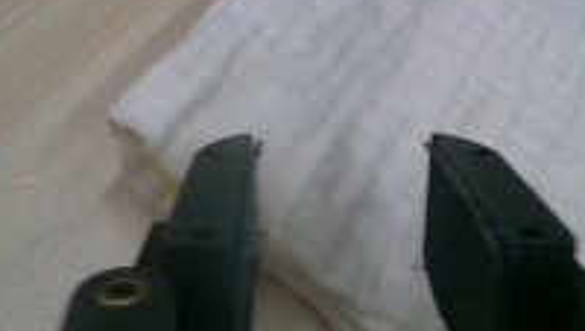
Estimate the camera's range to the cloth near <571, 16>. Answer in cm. 17.6 cm, roughly.
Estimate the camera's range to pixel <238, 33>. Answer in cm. 11.2 cm, roughly.
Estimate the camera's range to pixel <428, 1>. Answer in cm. 16.1 cm, roughly.
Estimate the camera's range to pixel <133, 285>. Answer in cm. 6.8 cm, roughly.
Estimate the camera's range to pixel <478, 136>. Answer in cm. 13.7 cm, roughly.
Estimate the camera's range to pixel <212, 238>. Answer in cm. 7.2 cm, roughly.
